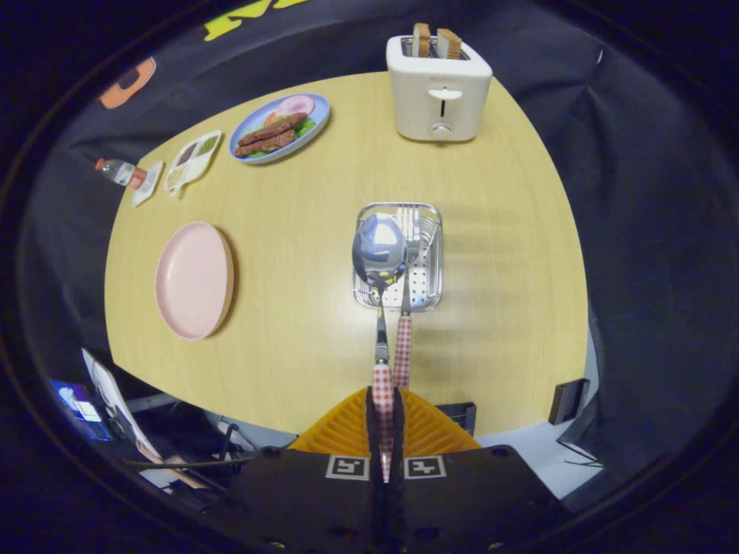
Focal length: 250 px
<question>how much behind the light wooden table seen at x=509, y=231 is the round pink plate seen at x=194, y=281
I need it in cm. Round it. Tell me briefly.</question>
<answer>7 cm farther.</answer>
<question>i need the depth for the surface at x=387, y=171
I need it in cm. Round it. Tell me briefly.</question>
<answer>That's 32 cm.</answer>
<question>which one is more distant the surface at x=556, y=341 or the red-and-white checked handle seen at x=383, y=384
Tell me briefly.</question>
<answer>I'd go with the surface at x=556, y=341.</answer>
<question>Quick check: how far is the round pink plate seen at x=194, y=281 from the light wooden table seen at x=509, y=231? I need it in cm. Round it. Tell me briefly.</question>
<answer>They're about 49 cm apart.</answer>
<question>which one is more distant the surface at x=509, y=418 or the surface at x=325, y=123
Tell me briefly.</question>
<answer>Farther: the surface at x=325, y=123</answer>
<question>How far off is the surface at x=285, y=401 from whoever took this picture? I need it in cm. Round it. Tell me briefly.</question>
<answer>Roughly 30 cm.</answer>
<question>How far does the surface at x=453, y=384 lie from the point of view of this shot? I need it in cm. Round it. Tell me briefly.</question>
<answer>26 cm or so.</answer>
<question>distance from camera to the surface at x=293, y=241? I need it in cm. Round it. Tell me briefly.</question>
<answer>Looks like 33 cm.</answer>
